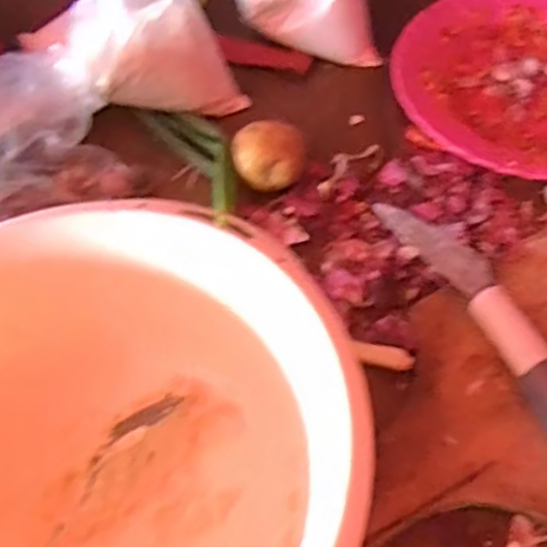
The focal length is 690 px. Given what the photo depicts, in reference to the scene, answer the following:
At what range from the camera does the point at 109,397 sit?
15.74 inches

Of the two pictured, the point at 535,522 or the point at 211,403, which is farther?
the point at 211,403

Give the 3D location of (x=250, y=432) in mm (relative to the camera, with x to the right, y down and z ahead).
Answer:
(-12, 86, 381)

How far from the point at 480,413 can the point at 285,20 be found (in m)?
0.331

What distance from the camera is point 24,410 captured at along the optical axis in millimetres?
386

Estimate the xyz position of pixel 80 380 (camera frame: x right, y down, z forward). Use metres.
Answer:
(-0.105, 0.058, 0.395)

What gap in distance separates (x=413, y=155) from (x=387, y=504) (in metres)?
0.249

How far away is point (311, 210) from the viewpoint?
1.525 feet

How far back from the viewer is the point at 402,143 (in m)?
0.493

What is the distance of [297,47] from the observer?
21.34 inches

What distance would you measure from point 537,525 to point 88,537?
0.728 ft

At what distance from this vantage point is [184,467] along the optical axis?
0.376m

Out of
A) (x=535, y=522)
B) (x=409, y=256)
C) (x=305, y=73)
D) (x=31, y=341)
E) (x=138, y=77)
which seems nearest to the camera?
(x=535, y=522)

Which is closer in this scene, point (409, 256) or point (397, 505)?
point (397, 505)

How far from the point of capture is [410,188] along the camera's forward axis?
1.533 feet

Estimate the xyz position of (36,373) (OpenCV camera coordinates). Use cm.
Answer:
(-12.6, 5.3, 38.6)

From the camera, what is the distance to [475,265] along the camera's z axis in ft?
1.321

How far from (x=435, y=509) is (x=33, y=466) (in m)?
0.214

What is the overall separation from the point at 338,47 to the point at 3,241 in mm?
305

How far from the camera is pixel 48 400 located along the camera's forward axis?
391 mm

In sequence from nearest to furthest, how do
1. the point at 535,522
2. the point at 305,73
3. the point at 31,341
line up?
1. the point at 535,522
2. the point at 31,341
3. the point at 305,73

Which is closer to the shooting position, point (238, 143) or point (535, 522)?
point (535, 522)

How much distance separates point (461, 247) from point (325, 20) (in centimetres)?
22.1
